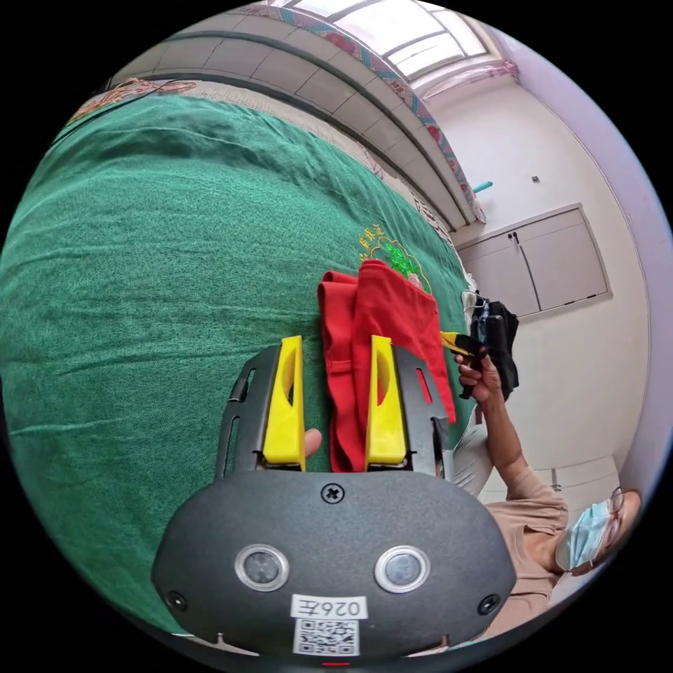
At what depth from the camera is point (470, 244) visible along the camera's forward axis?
2.40m

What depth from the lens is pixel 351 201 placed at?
409 mm

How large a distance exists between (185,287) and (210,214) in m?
0.11

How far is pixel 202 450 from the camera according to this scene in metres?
0.15

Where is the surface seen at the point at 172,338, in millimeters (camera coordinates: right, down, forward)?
(-166, -6, 157)

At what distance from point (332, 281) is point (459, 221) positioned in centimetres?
319.8

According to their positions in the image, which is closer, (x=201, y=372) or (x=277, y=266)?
(x=201, y=372)

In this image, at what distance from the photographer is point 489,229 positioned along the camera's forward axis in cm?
211.2

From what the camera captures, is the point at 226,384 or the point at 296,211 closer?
the point at 226,384

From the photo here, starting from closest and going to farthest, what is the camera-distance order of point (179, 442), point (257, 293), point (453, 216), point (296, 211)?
point (179, 442) < point (257, 293) < point (296, 211) < point (453, 216)

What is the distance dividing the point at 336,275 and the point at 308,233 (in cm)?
10.5

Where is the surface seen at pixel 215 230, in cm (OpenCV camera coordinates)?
(-15.5, -14.4, 19.6)

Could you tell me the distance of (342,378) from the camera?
0.25m

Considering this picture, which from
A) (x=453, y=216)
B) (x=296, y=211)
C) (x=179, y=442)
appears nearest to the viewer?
(x=179, y=442)

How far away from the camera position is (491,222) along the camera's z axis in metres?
2.07

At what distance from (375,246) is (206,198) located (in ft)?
1.22

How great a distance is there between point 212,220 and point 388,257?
0.41m

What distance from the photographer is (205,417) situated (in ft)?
0.54

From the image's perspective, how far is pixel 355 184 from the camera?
422 mm

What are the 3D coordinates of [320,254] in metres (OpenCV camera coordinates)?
(-0.030, -0.147, 0.304)

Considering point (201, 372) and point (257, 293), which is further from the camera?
point (257, 293)

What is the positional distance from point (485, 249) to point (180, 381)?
3.46 m

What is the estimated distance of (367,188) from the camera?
0.46m
